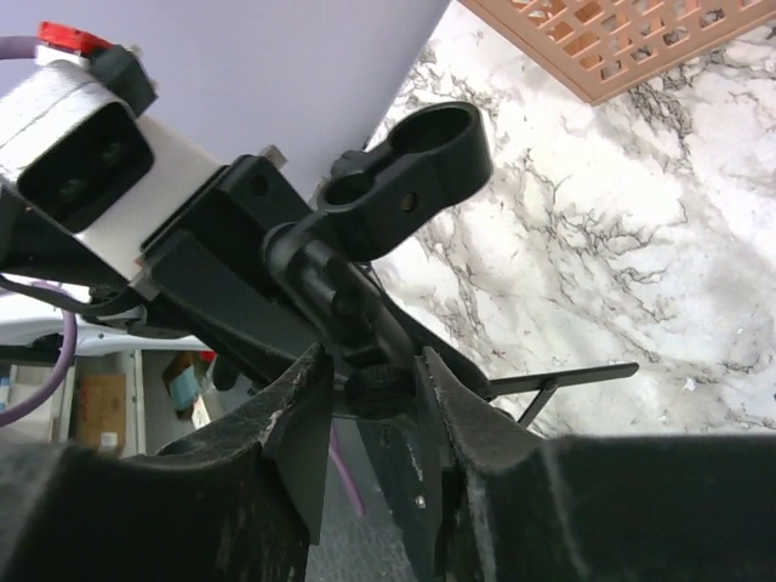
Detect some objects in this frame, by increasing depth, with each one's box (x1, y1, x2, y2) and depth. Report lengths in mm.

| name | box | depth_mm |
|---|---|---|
| beige plastic basket | [461, 0, 776, 104] | 328 |
| brown cardboard box | [76, 375, 126, 457] | 2237 |

